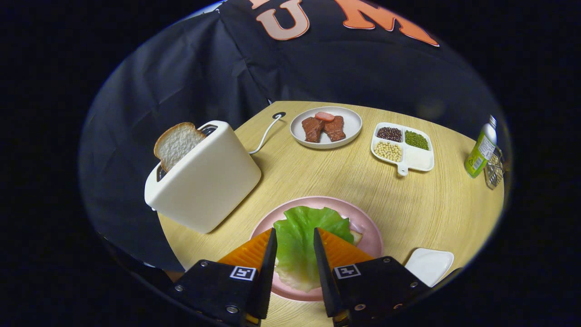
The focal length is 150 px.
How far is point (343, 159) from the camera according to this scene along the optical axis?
32.7 centimetres

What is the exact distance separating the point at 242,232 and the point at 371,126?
0.452 meters

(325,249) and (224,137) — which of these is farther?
(224,137)

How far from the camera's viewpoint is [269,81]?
83.1 cm

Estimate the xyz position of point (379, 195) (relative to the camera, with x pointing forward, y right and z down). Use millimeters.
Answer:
(243, 160, 55)

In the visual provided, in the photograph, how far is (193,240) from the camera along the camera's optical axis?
28.0 cm

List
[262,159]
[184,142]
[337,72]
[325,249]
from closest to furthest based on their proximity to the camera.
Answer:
[325,249], [184,142], [262,159], [337,72]

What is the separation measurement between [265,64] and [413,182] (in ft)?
3.395

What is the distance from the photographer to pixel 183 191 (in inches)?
7.64

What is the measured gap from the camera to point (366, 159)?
0.305 m

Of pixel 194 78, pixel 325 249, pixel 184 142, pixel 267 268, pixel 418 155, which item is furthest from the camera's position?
pixel 194 78

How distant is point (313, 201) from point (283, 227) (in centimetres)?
7.8

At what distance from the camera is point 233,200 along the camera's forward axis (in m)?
0.291

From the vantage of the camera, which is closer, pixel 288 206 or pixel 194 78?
pixel 288 206

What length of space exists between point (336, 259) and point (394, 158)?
27.6 centimetres

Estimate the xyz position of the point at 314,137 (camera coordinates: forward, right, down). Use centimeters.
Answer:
(37.3, 5.2, -9.4)

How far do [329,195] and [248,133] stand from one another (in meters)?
0.431

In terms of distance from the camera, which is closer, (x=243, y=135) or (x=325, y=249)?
(x=325, y=249)

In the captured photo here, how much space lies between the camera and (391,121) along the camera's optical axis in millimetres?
369

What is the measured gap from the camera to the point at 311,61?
533mm

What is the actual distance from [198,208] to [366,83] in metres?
0.720

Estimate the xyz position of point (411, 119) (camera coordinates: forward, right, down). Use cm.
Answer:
(35.2, 38.5, -19.0)

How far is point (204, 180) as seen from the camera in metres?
0.222
